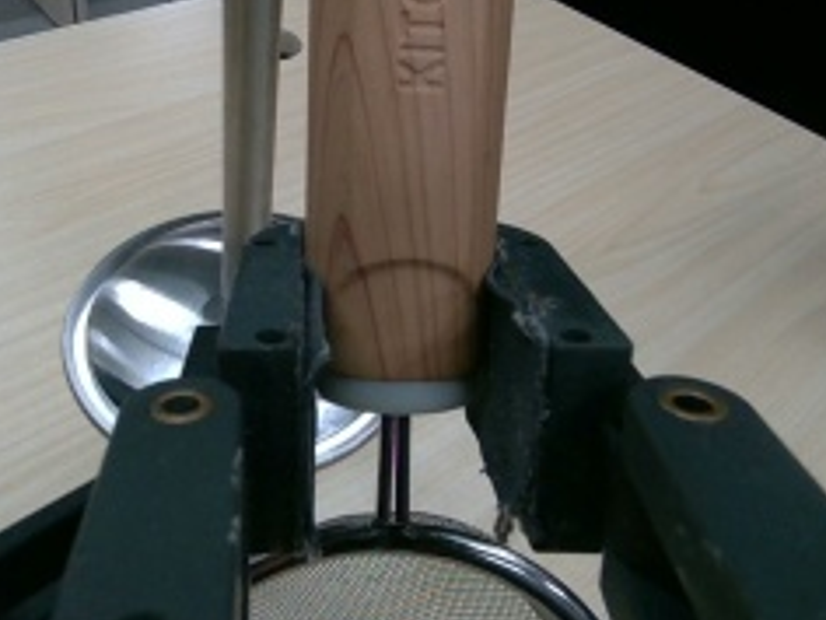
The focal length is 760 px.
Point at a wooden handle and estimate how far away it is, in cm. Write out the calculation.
Position in the image: (411, 75)
Edge pixels: (308, 108), (503, 113)
Apparent size = √((503 - 308)² + (113 - 108)²) = 195 px
True size ≈ 2.4 cm
Depth = focal length × true size / apparent size = 760 × 2.4 / 195 = 9.4 cm
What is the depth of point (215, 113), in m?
0.464
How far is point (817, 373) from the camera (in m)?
0.352
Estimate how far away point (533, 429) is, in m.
0.080
